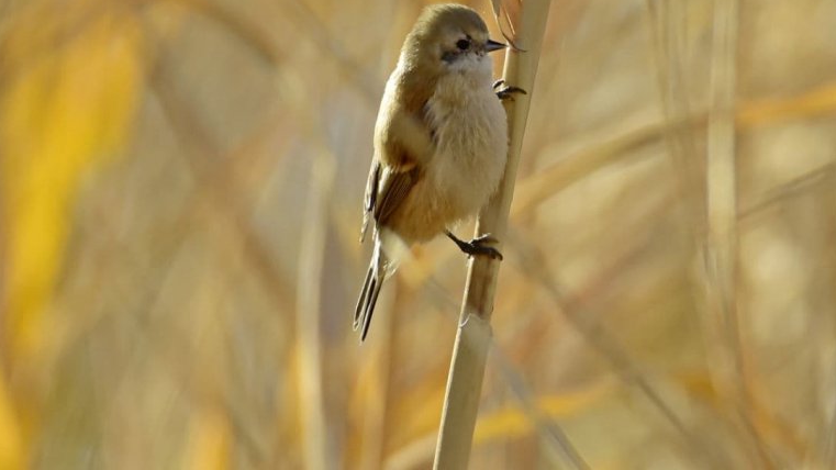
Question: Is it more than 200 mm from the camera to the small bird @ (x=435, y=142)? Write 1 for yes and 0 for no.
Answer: 1

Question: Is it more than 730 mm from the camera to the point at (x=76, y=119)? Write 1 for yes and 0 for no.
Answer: 0

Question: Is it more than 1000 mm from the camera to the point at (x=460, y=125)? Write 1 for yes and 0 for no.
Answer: 0

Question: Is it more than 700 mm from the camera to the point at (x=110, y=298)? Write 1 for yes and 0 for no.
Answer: 0

